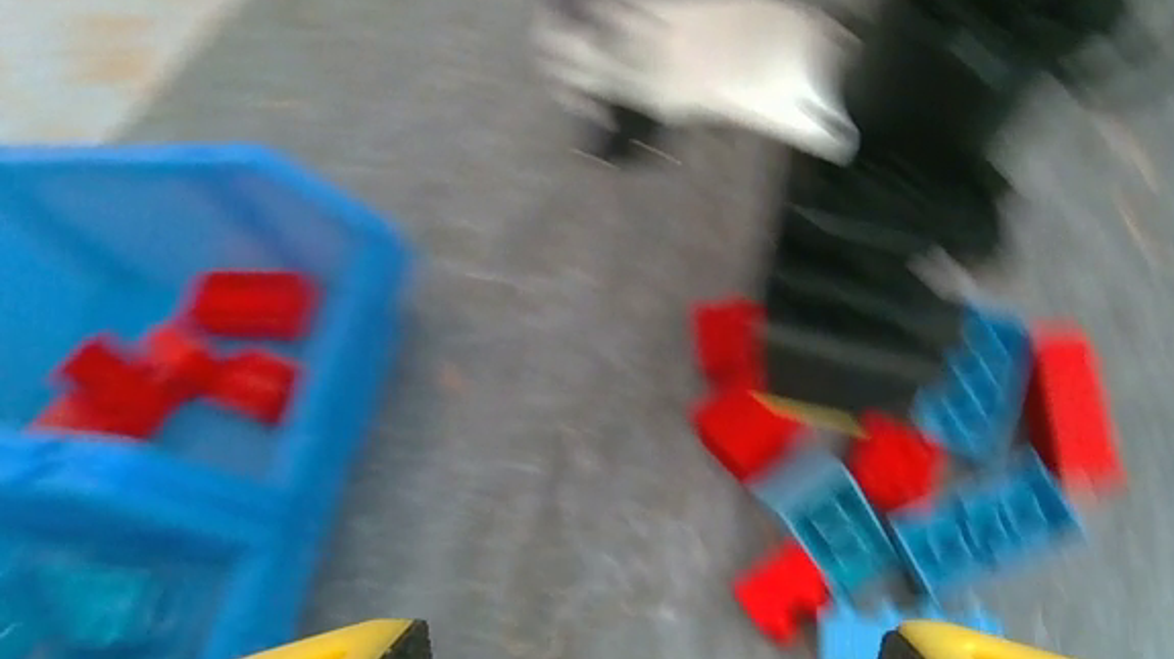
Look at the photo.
The width across the small red lego at (233,305) works out to 3.6 centimeters.
The actual length of the small red lego at (233,305) is close to 6.8 centimeters.
The blue lego at (968,409) lies at roughly 33.1 centimeters from the camera.
The distance from the camera to the small red lego at (233,305) is 43.1 centimeters.
